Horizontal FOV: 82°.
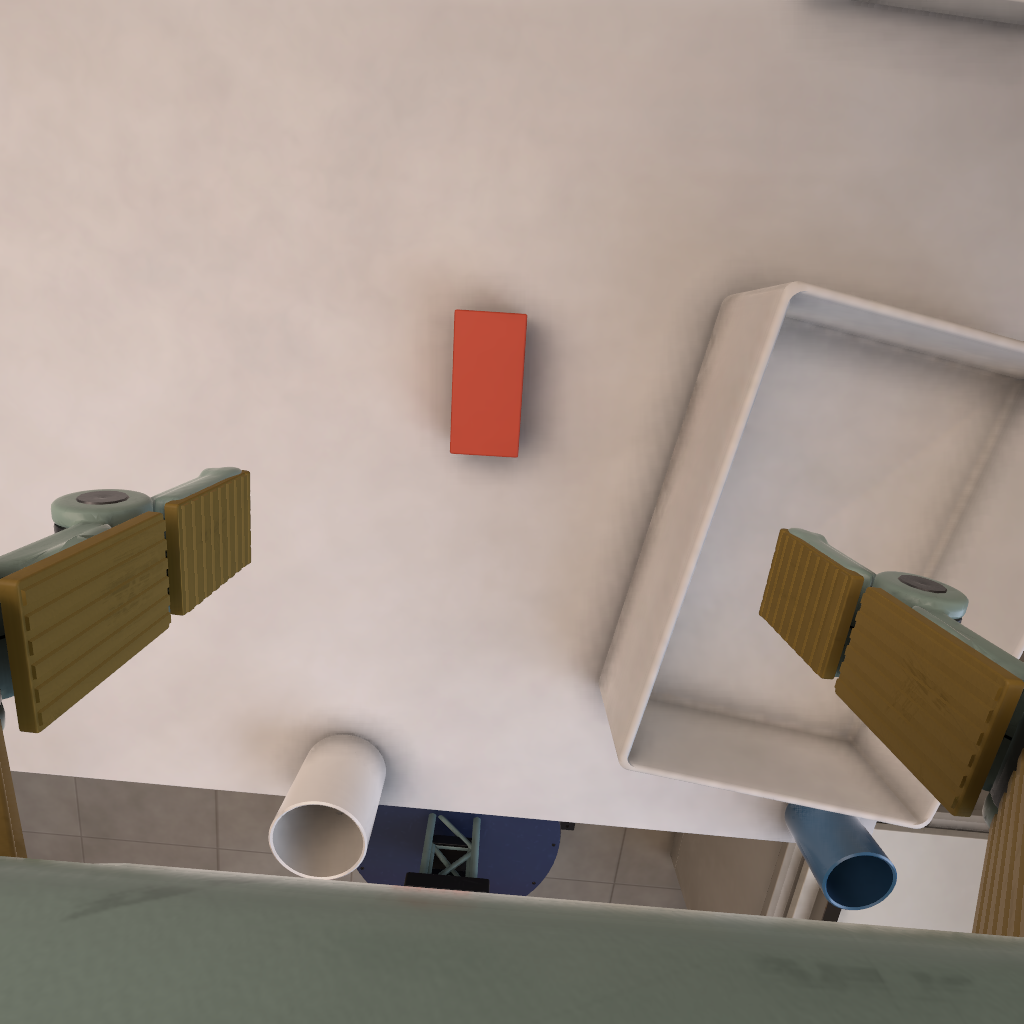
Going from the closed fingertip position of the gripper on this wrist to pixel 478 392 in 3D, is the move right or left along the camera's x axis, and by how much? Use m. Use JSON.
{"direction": "left", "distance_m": 0.029}

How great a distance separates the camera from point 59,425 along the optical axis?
1.849 feet

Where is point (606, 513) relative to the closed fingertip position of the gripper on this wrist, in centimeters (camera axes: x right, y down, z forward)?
(9.4, -0.9, 39.1)

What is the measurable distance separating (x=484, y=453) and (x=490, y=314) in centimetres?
11.5

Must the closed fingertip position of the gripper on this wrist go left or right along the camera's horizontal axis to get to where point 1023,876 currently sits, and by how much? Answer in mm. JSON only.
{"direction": "right", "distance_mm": 64}

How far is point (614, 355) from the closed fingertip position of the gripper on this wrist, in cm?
39.3

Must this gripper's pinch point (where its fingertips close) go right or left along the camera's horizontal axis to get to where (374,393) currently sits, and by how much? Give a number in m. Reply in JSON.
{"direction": "left", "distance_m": 0.131}

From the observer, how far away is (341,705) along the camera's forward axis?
65.1 cm

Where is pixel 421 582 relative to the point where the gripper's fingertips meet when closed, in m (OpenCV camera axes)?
(-0.095, 0.062, 0.411)

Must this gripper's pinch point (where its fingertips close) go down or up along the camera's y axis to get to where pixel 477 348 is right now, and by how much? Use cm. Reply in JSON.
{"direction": "up", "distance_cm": 14.7}

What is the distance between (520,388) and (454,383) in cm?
5.6

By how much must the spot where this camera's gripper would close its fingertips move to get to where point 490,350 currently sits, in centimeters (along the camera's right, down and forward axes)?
(-1.9, -14.5, 28.8)

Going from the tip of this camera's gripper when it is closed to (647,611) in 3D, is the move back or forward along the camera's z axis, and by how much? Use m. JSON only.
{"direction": "forward", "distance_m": 0.335}

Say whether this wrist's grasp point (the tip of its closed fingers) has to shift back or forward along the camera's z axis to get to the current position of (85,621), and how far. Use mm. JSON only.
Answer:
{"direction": "back", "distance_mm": 79}

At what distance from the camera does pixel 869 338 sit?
530 millimetres

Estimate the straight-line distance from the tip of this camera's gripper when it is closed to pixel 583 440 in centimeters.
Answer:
38.5

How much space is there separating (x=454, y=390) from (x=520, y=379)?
57 mm

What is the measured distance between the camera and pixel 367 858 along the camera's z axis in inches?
53.20

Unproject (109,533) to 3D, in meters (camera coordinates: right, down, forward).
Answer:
(-0.088, 0.005, 0.129)

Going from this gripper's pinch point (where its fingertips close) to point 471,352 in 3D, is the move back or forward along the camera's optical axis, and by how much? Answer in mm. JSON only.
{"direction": "forward", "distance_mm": 289}
